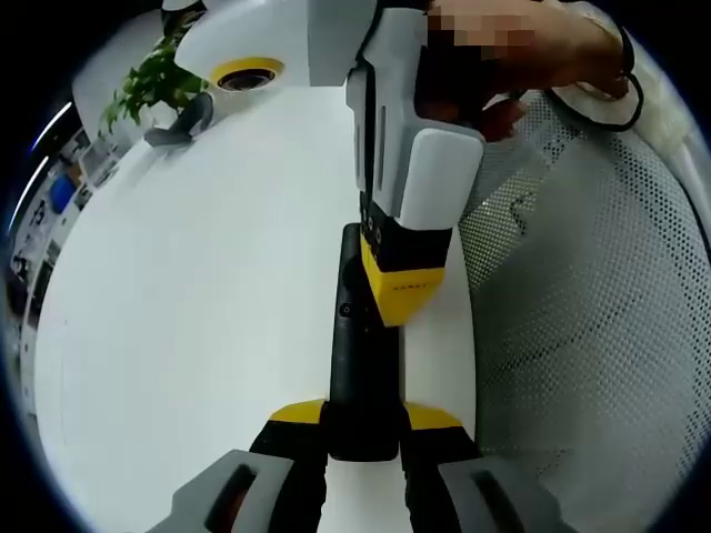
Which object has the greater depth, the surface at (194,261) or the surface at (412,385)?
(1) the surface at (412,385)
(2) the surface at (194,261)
(2)
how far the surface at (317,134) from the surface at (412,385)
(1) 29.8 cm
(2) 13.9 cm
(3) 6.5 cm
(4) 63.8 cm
(1)
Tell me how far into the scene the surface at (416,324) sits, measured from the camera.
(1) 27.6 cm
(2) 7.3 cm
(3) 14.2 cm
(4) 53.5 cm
(3)
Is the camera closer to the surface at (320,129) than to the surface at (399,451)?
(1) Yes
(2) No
(2)
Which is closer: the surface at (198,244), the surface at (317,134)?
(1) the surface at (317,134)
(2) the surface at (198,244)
(2)
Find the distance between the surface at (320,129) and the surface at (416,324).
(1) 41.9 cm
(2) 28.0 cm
(2)
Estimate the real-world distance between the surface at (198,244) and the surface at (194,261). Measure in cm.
1.9 cm
